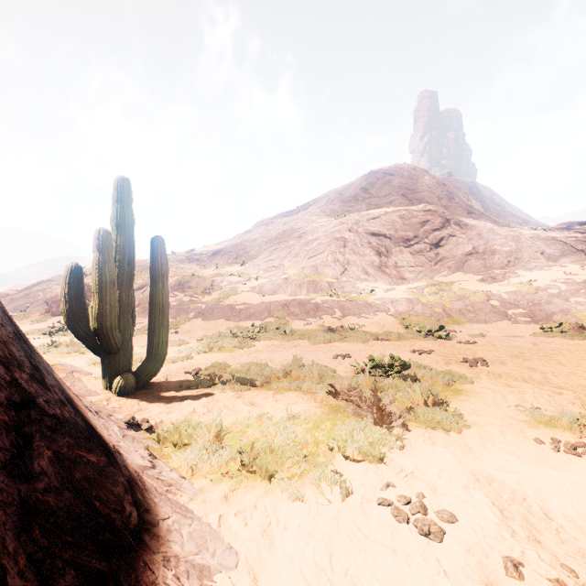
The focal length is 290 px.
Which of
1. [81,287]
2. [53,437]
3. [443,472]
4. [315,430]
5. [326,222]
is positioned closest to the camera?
[53,437]

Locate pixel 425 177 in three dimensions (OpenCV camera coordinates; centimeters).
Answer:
(1961, -1717, 4344)

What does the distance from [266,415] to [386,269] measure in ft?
71.3

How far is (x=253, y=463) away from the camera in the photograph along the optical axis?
114 inches

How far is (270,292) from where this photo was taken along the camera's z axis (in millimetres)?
21484

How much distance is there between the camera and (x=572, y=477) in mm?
2812

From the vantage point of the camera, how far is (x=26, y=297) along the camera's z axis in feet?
93.0

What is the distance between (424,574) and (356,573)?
1.33 ft

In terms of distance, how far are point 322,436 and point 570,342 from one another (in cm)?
1175

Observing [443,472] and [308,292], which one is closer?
[443,472]

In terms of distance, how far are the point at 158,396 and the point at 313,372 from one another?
9.87 feet

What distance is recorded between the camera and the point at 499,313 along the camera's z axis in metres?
14.9

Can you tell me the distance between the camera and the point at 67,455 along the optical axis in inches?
64.9

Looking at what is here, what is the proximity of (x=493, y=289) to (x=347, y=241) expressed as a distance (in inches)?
475

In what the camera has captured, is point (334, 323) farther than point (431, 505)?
Yes

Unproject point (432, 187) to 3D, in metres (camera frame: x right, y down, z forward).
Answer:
(19.35, -14.65, 40.59)

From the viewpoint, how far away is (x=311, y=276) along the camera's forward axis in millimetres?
22172

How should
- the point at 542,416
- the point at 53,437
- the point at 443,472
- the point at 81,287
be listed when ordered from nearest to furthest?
1. the point at 53,437
2. the point at 443,472
3. the point at 542,416
4. the point at 81,287

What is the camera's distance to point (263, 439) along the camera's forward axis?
10.5 ft

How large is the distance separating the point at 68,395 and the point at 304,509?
7.22 feet

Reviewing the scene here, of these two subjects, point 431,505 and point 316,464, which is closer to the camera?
point 431,505

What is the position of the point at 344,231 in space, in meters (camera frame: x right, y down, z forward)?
(4.77, -5.70, 27.00)

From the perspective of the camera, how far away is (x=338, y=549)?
6.54 ft
